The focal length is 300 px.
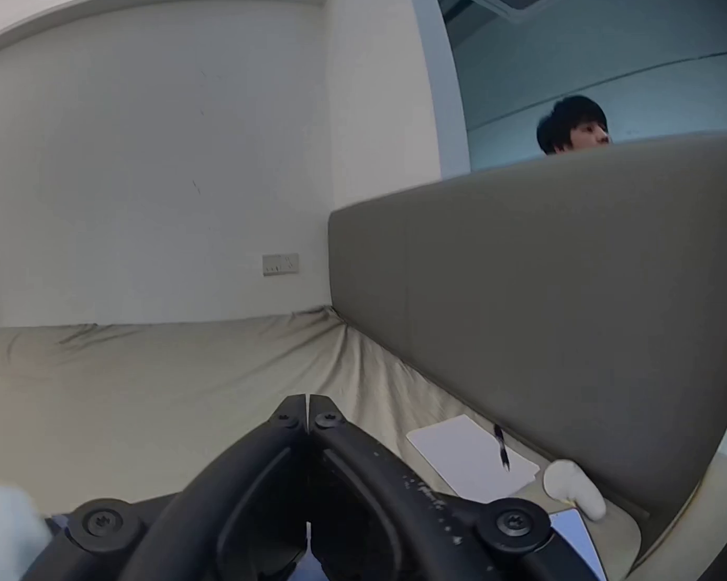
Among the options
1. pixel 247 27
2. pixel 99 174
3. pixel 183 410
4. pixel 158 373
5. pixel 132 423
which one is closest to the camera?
pixel 132 423

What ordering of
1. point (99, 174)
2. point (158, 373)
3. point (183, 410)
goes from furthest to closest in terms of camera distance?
point (99, 174)
point (158, 373)
point (183, 410)

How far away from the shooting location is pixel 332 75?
4.185 ft

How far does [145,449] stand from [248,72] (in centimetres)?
165.0

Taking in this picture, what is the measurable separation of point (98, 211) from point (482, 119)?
6.51 metres

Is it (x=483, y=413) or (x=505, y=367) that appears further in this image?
(x=483, y=413)

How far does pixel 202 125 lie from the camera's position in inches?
44.92

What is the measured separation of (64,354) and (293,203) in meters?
1.24

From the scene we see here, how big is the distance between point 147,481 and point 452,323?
0.67m

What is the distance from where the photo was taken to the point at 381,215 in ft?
2.97

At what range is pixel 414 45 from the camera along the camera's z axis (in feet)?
2.27

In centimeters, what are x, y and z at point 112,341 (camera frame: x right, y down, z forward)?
(-99.9, 23.2, 89.9)

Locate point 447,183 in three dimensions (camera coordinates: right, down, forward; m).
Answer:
(0.193, -0.233, 0.626)

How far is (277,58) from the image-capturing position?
4.017 feet

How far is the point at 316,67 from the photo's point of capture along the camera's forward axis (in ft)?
4.32

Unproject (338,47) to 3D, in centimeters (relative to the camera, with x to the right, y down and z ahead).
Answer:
(-7.4, -122.1, 116.6)

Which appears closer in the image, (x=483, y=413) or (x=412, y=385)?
(x=483, y=413)

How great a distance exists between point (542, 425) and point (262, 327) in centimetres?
110.4

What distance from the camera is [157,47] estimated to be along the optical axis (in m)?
0.94

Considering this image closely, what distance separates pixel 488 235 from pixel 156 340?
1.19 metres

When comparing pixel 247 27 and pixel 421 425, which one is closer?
pixel 421 425

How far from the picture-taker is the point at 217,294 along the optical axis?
130.8cm

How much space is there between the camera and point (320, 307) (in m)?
1.53
